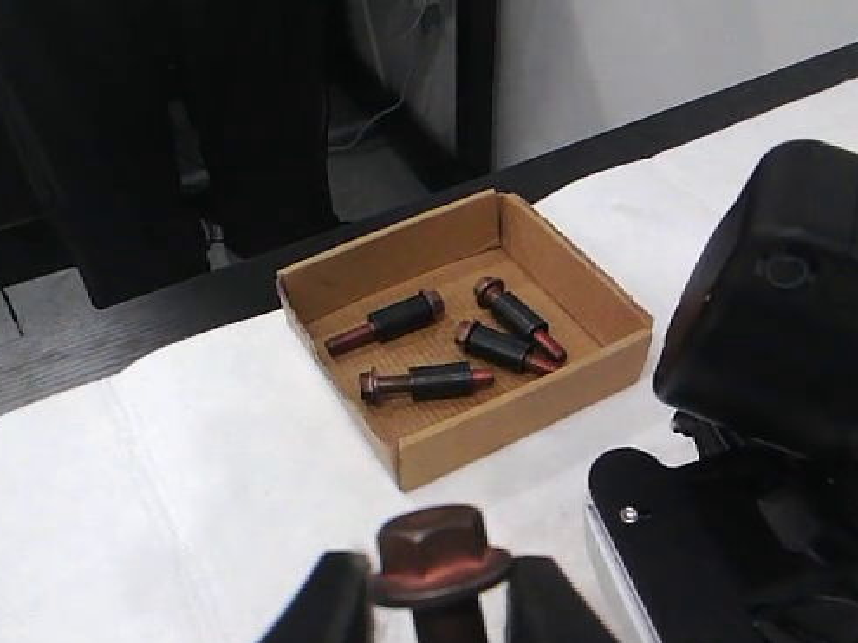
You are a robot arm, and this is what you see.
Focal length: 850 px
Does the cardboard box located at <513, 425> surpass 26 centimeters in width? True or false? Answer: False
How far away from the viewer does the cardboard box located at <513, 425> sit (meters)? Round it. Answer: Roughly 0.43 meters
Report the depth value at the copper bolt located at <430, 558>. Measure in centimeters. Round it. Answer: Roughly 12 centimeters
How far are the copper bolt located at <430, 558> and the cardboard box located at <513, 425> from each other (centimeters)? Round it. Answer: Roughly 32 centimeters
